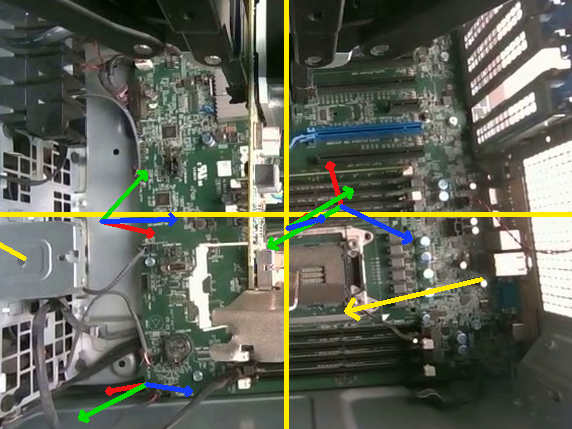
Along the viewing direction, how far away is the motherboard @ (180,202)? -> 33.9 cm
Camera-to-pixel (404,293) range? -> 32.1 cm
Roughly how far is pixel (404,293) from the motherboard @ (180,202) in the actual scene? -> 20.0 cm
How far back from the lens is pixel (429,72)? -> 34.2 cm
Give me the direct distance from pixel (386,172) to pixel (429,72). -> 10.5 cm
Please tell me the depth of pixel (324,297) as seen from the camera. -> 32.5 cm
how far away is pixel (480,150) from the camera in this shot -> 32.1 cm
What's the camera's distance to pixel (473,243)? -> 32.6 cm
